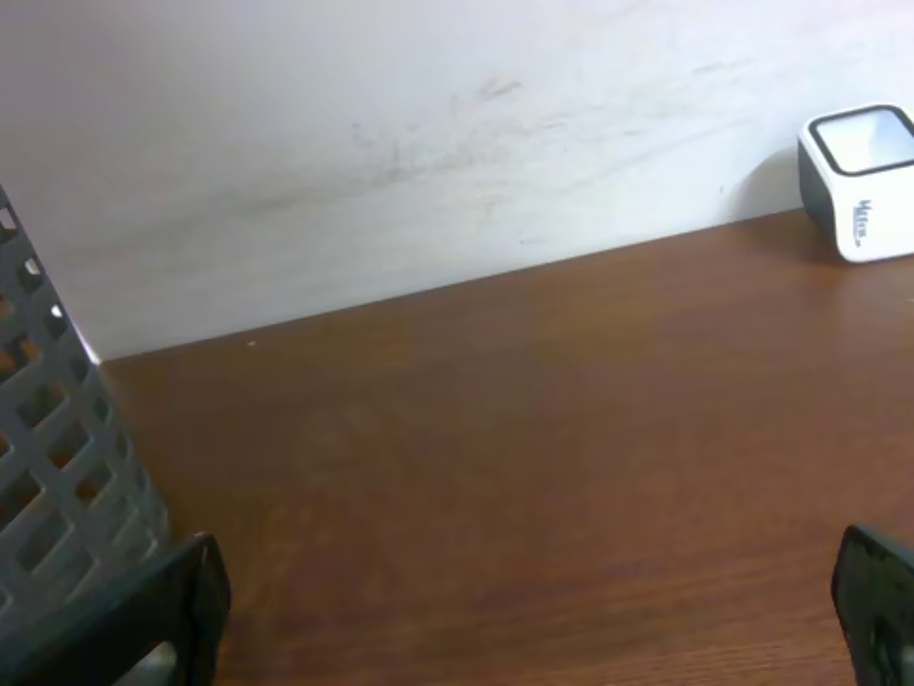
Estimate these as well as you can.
Is the grey basket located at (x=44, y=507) positioned to the left or right of the gripper in this frame?
left
How far must you still advance to be level with the grey basket, in cm? Leave out the unit.
13.1
